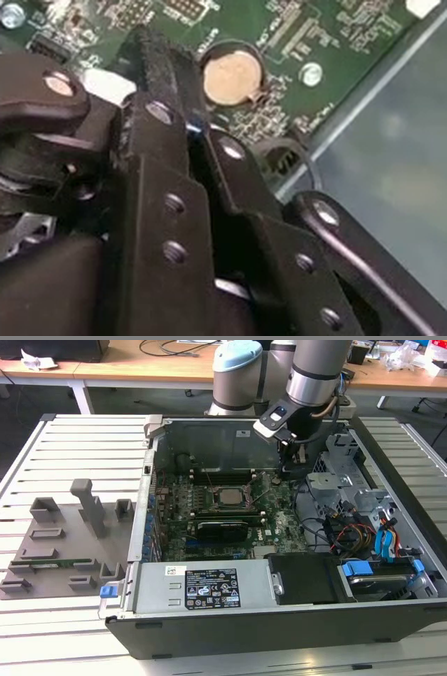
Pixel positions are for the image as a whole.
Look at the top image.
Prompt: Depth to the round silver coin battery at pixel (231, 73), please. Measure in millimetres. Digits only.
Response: 224

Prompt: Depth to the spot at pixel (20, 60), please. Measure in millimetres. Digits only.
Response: 109

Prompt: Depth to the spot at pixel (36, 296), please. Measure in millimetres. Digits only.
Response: 73

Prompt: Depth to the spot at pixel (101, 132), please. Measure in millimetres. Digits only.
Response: 116

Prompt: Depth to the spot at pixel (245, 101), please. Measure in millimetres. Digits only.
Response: 232

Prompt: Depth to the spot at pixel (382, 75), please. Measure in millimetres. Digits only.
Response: 234

